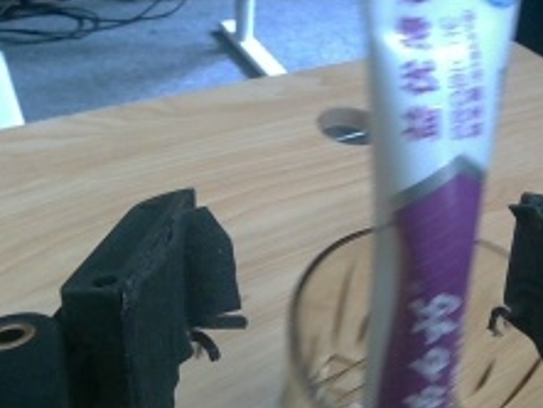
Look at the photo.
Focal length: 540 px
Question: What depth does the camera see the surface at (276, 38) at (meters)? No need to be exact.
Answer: 1.86 m

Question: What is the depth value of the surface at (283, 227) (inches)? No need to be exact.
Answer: 12 in

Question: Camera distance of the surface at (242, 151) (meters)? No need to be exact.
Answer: 0.35 m

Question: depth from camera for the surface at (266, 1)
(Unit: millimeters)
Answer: 2104 mm

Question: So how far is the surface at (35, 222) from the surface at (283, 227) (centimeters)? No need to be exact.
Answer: 13 cm

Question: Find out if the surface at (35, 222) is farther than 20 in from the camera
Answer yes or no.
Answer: no

